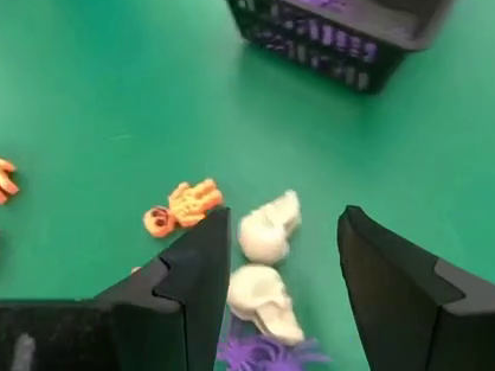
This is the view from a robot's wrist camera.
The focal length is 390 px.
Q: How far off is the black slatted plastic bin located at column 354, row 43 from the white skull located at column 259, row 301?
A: Measured point to point, the white skull located at column 259, row 301 and the black slatted plastic bin located at column 354, row 43 are 121 millimetres apart.
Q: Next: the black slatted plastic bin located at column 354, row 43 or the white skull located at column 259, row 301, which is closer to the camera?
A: Between the black slatted plastic bin located at column 354, row 43 and the white skull located at column 259, row 301, the one that comes first in depth is the white skull.
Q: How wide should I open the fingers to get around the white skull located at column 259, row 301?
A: A gripper closing on the white skull located at column 259, row 301 needs an opening of about 20 millimetres.
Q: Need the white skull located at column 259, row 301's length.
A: The longest side of the white skull located at column 259, row 301 is approximately 29 millimetres.
